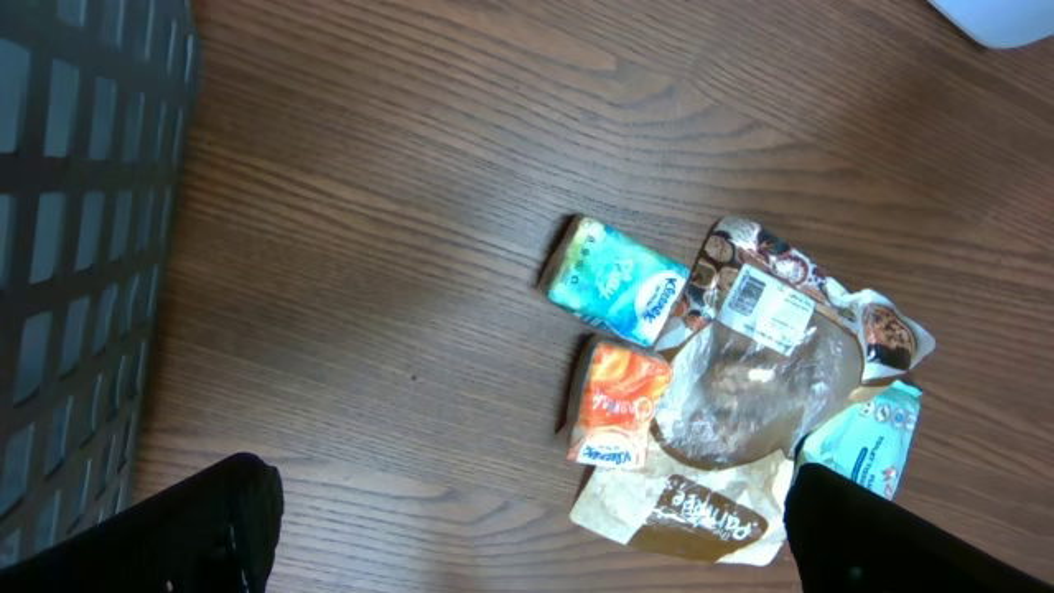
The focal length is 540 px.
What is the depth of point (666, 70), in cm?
31.9
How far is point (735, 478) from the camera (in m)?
0.344
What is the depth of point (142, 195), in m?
0.228
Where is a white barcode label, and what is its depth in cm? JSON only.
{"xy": [766, 312], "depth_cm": 32.5}
